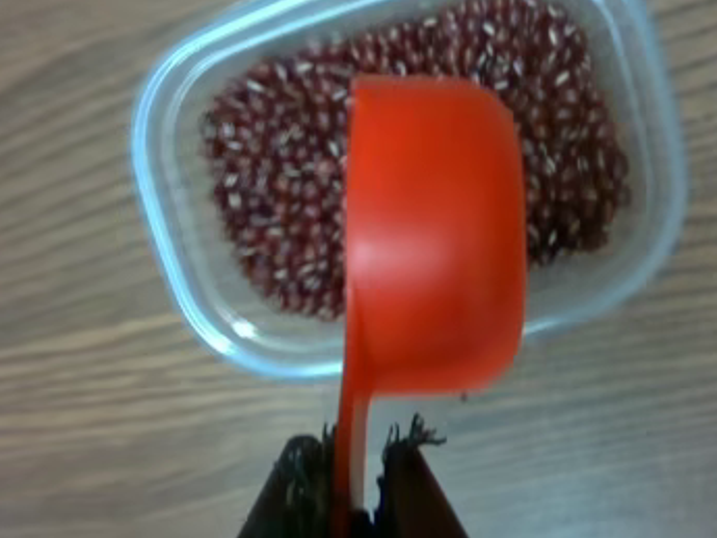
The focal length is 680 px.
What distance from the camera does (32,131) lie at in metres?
0.290

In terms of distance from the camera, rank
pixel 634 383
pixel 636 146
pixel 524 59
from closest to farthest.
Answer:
pixel 636 146
pixel 524 59
pixel 634 383

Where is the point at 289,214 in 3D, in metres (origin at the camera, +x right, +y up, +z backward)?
(-0.024, 0.019, -0.234)

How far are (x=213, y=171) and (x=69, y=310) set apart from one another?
0.120 metres

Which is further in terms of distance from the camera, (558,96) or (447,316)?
(558,96)

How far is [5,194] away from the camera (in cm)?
29.9

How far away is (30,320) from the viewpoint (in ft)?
1.020

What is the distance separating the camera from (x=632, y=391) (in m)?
0.269

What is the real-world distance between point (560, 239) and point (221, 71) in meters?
0.122

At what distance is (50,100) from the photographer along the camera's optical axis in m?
0.286

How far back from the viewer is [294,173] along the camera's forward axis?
23.2 centimetres

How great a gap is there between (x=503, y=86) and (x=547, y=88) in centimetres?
1.4

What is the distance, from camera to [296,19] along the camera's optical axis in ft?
0.638

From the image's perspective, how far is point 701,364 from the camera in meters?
0.262

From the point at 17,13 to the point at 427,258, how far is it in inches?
10.42

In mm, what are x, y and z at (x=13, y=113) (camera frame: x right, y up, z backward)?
(-149, 68, -290)

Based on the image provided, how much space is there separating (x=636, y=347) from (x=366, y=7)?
0.168 meters

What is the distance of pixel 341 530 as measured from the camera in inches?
2.76

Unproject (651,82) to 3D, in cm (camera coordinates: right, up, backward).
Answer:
(8.0, 5.1, -17.8)

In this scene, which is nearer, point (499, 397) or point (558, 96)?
point (558, 96)

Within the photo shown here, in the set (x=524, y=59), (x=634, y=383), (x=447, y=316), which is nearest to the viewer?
(x=447, y=316)

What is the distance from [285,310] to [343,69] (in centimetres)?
8.5
